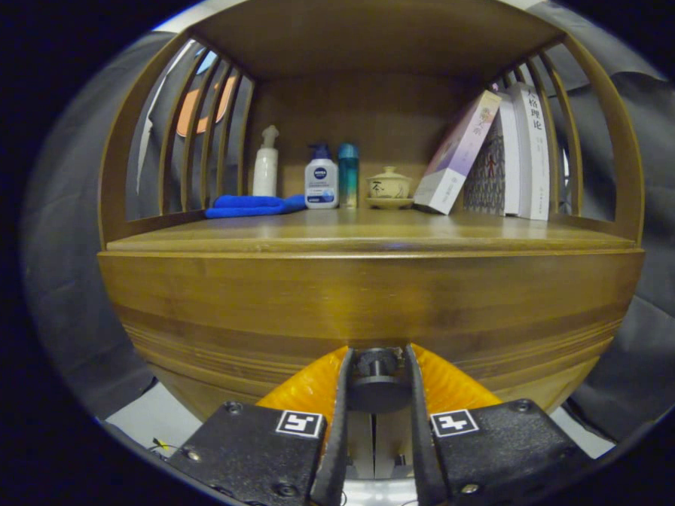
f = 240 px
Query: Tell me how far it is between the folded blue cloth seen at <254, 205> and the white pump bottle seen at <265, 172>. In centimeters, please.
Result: 13 centimeters
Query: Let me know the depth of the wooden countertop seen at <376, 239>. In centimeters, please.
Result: 14 centimeters
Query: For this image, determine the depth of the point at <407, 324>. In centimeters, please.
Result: 14 centimeters
